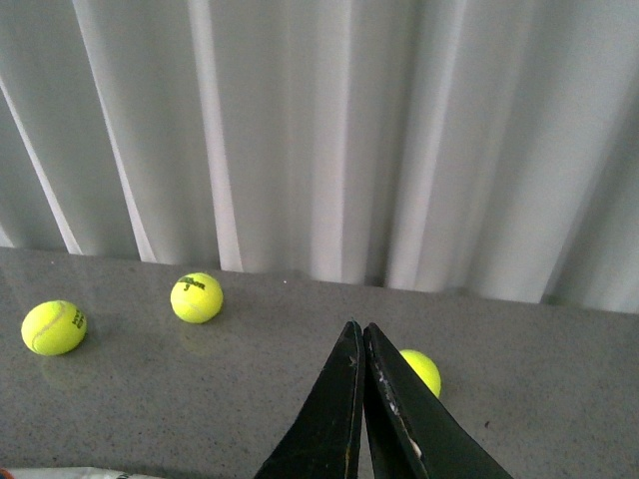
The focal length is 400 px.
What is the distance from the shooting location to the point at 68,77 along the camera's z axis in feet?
1.793

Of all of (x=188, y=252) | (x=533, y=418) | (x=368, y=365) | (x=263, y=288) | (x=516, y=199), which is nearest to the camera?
(x=368, y=365)

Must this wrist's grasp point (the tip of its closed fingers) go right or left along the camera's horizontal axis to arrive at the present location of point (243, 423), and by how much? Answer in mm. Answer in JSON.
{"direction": "left", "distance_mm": 92}

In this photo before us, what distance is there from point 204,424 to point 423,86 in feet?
1.546

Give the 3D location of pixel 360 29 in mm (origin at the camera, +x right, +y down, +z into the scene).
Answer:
(47, -246, 451)

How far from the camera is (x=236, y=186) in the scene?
579mm

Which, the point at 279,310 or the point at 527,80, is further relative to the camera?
the point at 279,310

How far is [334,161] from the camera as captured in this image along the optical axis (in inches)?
21.42

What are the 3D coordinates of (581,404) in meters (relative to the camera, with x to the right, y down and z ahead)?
(0.310, 0.190, 0.466)

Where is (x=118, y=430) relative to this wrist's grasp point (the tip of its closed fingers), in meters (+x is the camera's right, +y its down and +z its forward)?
(-0.224, 0.178, 0.322)

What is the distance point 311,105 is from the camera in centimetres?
52.7

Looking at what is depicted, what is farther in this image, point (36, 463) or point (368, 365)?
point (36, 463)

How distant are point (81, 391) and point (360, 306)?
382 mm

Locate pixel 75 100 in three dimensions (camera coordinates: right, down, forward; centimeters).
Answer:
(-35.1, -20.7, 56.6)

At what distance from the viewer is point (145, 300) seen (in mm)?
607

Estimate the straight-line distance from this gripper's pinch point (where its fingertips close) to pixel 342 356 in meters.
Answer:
0.017

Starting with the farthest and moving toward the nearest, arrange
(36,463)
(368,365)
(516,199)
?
(516,199) > (36,463) > (368,365)

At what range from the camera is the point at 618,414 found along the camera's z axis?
0.456 meters

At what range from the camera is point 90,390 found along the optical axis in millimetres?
466

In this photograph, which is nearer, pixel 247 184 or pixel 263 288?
pixel 247 184

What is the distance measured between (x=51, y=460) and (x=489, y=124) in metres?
0.621

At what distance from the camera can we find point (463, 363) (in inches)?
20.29

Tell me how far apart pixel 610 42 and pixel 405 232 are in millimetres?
321

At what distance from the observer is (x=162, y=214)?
0.642 metres

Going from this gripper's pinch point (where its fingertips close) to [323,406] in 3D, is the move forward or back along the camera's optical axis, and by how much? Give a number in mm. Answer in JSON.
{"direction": "back", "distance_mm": 31}

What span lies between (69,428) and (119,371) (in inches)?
3.17

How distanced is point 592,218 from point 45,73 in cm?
80.0
